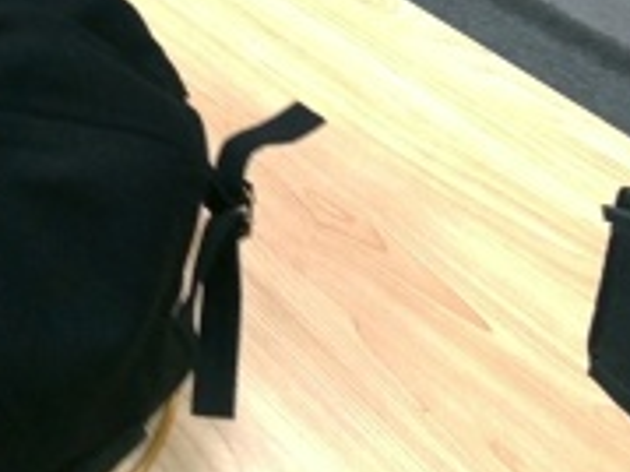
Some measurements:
| nearer item, the point at (22, 431) vs the point at (212, 107) | the point at (22, 431) |
| 3D dist the point at (325, 244) to the point at (374, 382) | 8.5 cm |
| closer: the point at (367, 417) or the point at (255, 167) | the point at (367, 417) |
